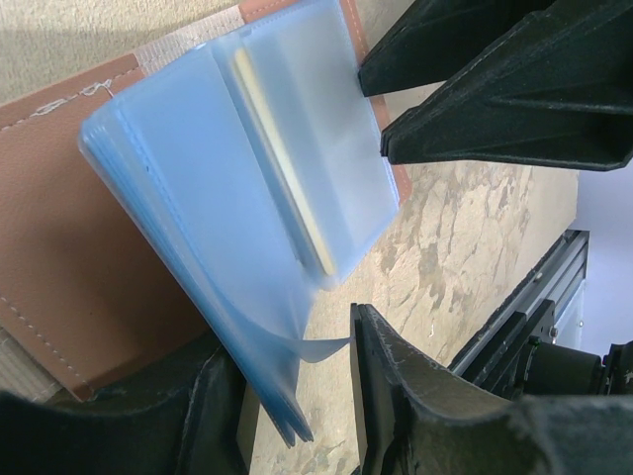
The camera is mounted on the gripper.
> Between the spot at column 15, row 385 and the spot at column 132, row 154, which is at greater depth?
The spot at column 15, row 385.
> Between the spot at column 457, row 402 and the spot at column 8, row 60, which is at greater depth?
The spot at column 8, row 60.
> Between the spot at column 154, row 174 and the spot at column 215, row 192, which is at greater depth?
The spot at column 215, row 192.
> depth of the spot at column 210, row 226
10.8 centimeters.
